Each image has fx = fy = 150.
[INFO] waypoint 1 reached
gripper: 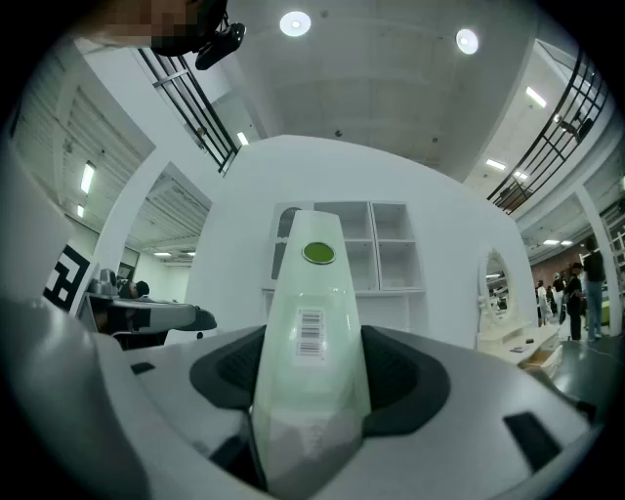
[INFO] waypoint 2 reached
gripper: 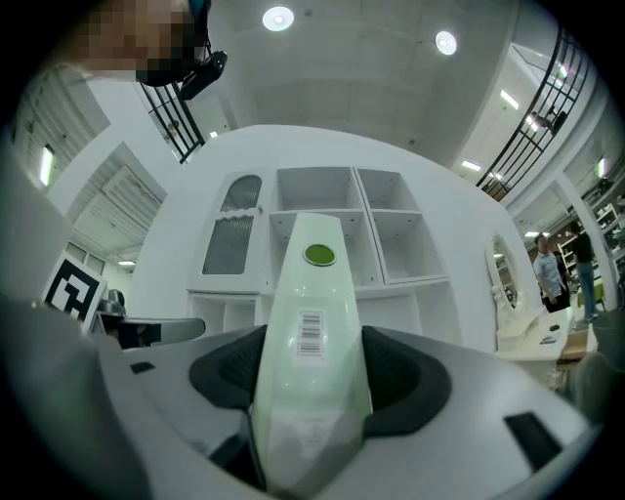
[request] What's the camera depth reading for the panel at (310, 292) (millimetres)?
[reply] 98 millimetres
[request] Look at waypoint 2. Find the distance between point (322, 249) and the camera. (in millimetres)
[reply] 123 millimetres
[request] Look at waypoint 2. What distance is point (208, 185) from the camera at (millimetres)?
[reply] 1132 millimetres
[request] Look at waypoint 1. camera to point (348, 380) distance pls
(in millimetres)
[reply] 70 millimetres
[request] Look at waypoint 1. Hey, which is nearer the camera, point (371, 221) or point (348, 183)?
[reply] point (371, 221)
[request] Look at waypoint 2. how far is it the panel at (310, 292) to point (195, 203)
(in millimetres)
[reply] 1443 millimetres
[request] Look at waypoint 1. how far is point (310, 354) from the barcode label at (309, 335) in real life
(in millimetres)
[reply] 12 millimetres
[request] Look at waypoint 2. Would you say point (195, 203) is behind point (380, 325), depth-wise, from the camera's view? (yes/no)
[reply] yes
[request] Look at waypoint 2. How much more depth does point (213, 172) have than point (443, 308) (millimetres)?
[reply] 746 millimetres
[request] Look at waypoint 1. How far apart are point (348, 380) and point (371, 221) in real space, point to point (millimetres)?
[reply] 996 millimetres
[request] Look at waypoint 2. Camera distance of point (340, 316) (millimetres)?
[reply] 89 millimetres
